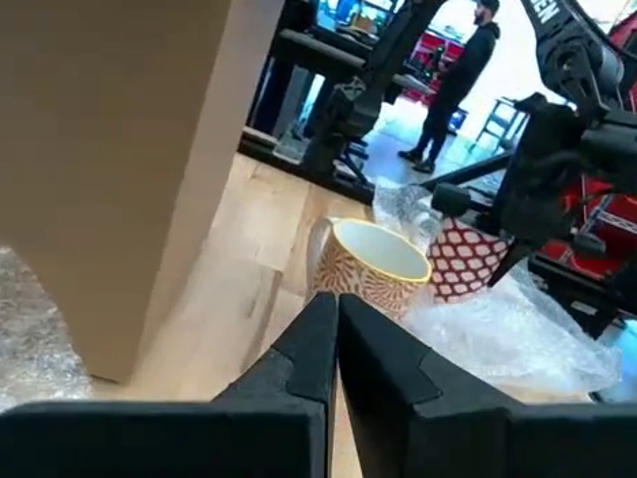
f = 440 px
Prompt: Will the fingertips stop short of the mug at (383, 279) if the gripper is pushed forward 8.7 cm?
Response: Yep

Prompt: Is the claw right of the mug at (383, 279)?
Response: Nope

